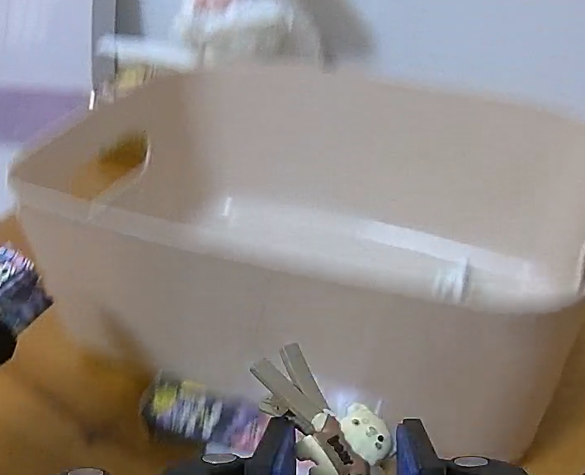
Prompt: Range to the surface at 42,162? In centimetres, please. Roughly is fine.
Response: 34cm.

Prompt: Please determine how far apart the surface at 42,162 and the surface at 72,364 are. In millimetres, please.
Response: 122mm.

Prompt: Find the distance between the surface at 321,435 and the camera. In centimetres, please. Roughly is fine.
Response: 13cm.

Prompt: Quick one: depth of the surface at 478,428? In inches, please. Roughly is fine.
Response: 9in.

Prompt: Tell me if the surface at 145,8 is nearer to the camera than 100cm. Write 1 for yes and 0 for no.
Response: 1

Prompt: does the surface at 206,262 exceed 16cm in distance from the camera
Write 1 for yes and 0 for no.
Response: 1

